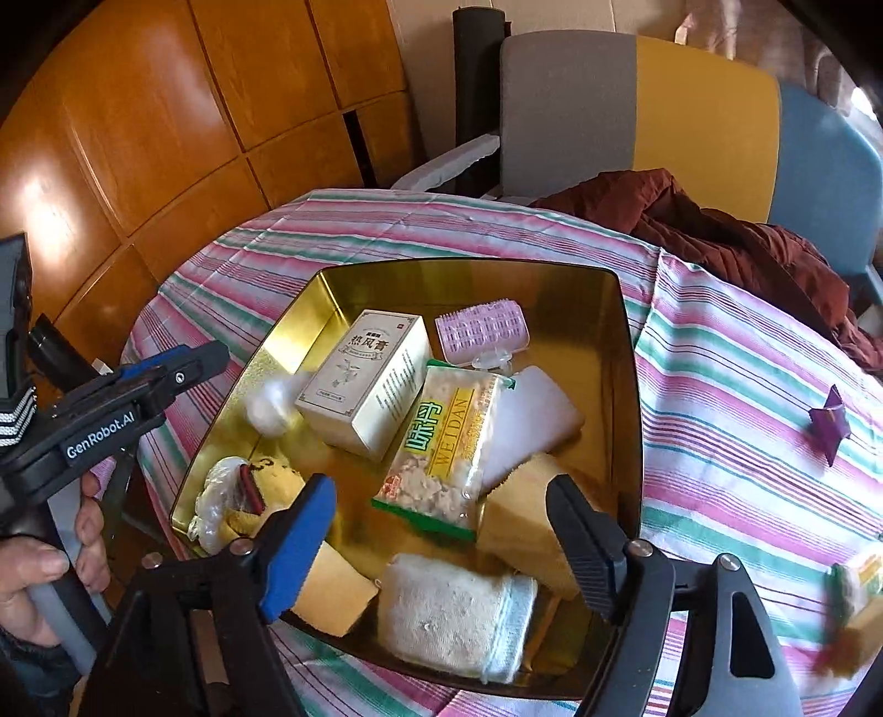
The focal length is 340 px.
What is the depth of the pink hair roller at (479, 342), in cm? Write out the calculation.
Actual size ≈ 6.5 cm
Opposite edges: (442, 351), (528, 331)
Size in pixels = √((528 - 442)² + (351 - 331)²) = 88 px
Distance from the camera = focal length · actual size / size in pixels = 340 · 6.5 / 88 = 25.1 cm
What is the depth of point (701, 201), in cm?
53.9
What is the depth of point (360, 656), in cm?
11.1
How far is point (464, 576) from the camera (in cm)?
13.6
